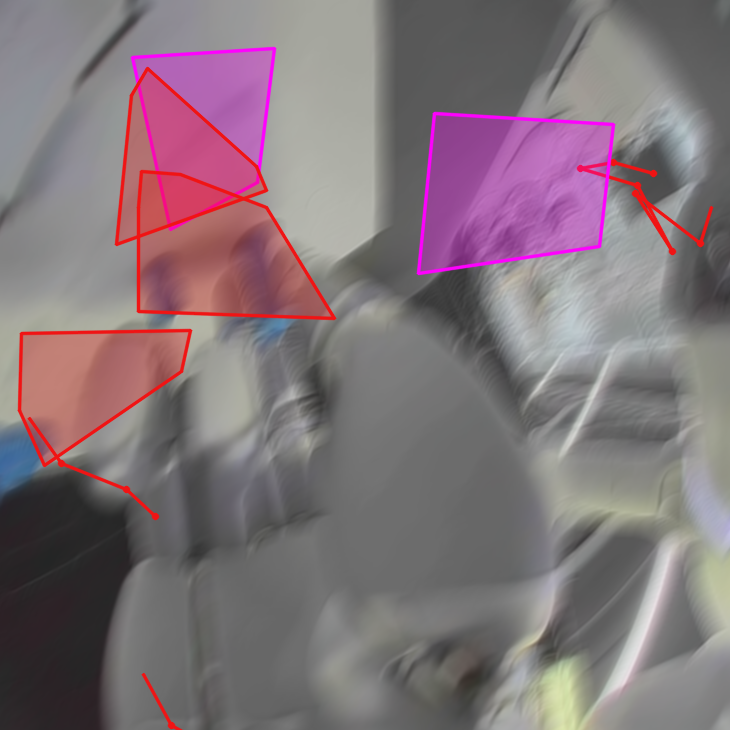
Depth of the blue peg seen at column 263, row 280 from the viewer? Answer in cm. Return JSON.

{"answer_cm": 11.4}

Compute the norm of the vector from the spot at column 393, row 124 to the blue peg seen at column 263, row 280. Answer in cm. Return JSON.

{"answer_cm": 9.1}

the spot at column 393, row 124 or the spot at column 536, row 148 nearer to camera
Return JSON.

{"answer": "spot at column 393, row 124"}

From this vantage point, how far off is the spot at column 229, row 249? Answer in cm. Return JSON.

{"answer_cm": 12.0}

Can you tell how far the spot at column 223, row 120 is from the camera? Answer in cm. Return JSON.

{"answer_cm": 6.6}

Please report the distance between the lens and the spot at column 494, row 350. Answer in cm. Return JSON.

{"answer_cm": 131.2}

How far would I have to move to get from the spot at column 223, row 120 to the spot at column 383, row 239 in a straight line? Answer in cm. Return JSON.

{"answer_cm": 18.7}

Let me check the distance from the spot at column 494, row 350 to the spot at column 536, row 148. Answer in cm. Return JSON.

{"answer_cm": 136.4}

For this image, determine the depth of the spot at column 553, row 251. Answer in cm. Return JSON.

{"answer_cm": 274.8}

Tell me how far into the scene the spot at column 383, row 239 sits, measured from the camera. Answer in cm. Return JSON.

{"answer_cm": 24.1}

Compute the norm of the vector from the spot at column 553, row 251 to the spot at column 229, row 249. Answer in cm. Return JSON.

{"answer_cm": 366.1}

